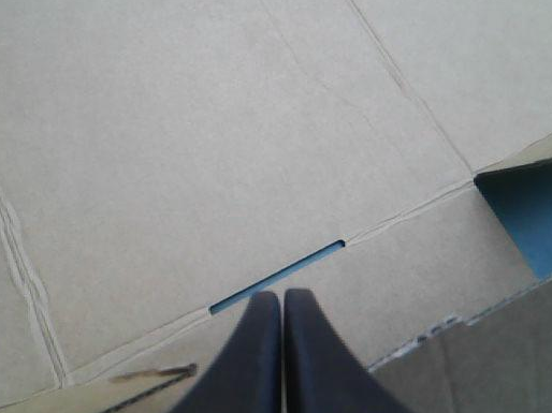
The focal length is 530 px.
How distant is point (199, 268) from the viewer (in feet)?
0.693

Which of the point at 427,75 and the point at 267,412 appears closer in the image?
the point at 267,412

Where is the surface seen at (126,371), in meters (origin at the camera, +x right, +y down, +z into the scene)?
(-0.056, 0.061, 0.201)

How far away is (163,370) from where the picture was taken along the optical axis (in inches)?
7.87

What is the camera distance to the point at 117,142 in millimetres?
227

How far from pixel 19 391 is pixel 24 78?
131 mm

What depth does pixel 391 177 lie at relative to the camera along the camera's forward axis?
221mm

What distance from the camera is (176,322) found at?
0.674 feet

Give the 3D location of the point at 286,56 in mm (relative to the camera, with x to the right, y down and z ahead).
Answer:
(5, -68, 238)

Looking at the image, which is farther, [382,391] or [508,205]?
[508,205]

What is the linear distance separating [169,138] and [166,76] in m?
0.030

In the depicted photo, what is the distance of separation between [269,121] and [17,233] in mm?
112

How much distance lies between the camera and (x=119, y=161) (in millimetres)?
224

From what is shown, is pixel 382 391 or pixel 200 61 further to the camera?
pixel 200 61

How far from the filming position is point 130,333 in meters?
0.204

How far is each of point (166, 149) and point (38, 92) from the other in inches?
2.51

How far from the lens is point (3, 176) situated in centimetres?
22.2

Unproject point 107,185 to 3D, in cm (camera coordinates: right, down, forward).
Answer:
(-7.0, -0.9, 22.1)

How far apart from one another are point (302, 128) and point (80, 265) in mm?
107

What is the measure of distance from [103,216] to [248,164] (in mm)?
63

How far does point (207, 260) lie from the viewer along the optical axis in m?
0.212
